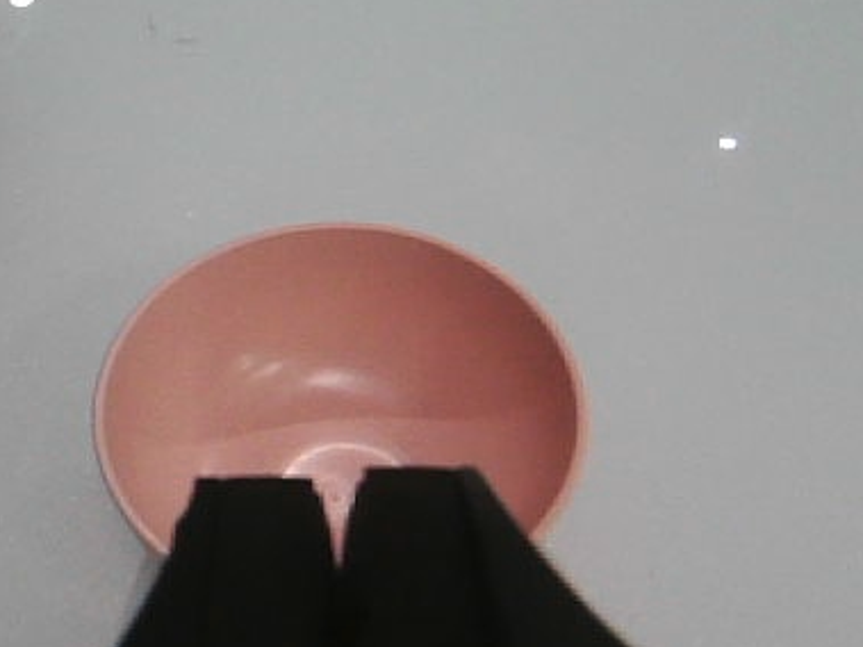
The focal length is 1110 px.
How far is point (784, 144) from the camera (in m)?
0.483
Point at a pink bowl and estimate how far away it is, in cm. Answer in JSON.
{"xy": [315, 351], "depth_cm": 39.4}
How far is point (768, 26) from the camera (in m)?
0.546
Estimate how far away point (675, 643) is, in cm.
32.7
